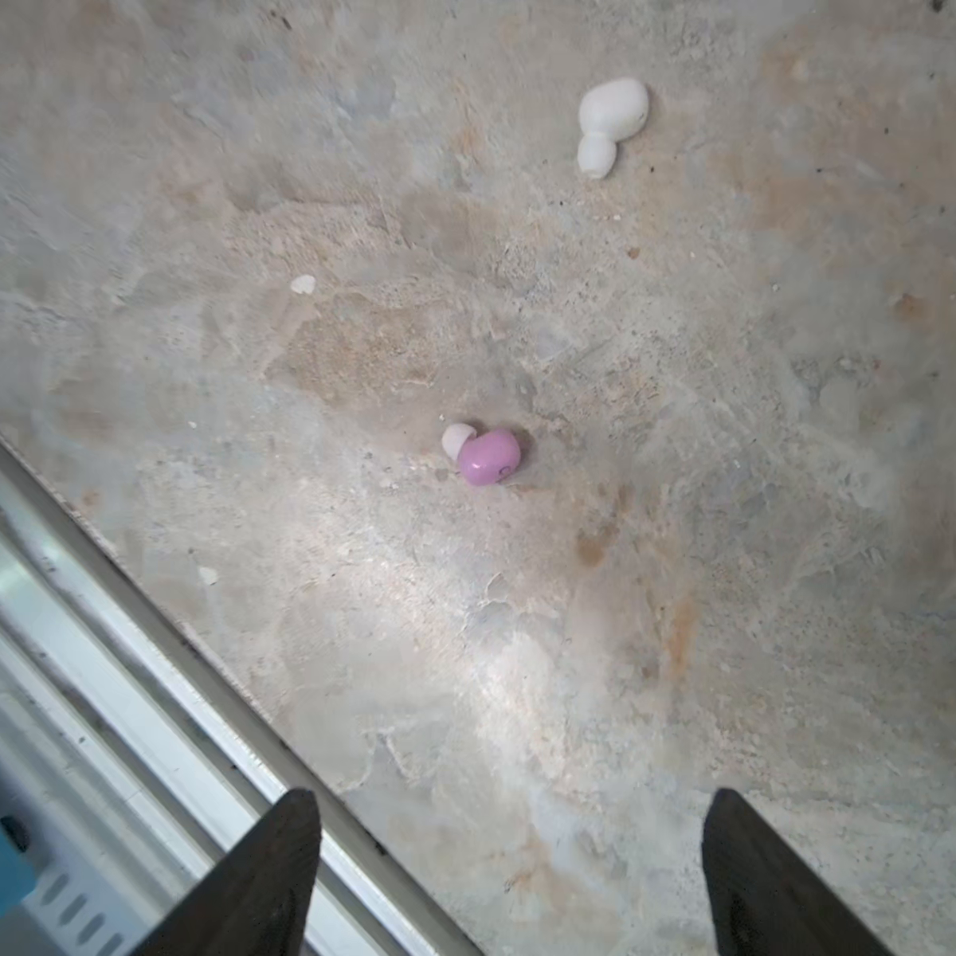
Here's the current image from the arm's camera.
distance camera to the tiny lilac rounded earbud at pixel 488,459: 7 inches
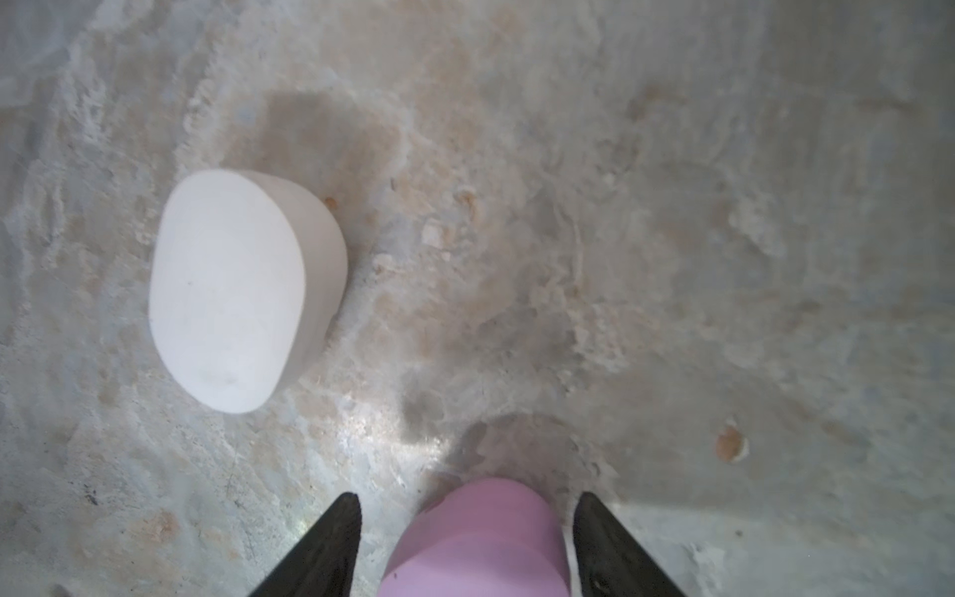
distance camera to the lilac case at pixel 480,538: 3 inches
